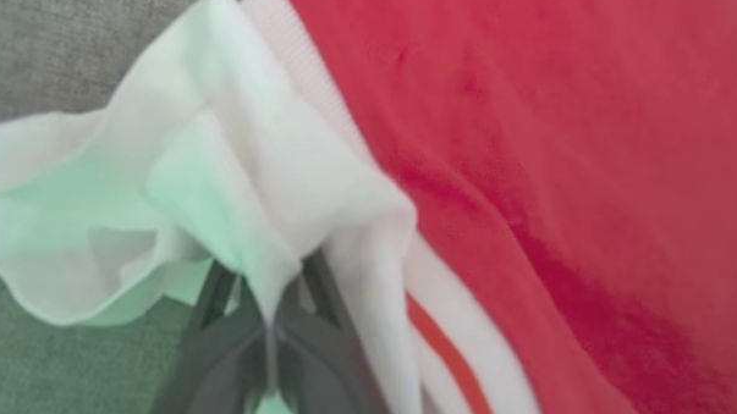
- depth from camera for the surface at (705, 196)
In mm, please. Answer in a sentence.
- The camera sees the surface at (705, 196) at a depth of 176 mm.
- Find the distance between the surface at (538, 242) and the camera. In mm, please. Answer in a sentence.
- In camera coordinates, the surface at (538, 242) has a depth of 142 mm.
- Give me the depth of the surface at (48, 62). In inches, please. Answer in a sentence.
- The depth of the surface at (48, 62) is 4.0 in.
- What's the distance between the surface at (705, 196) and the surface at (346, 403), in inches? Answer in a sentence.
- Going straight from the surface at (705, 196) to the surface at (346, 403) covers 5.7 in.
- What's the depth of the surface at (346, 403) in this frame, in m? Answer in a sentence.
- In this image, the depth of the surface at (346, 403) is roughly 0.068 m.
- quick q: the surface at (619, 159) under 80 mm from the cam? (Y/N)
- N
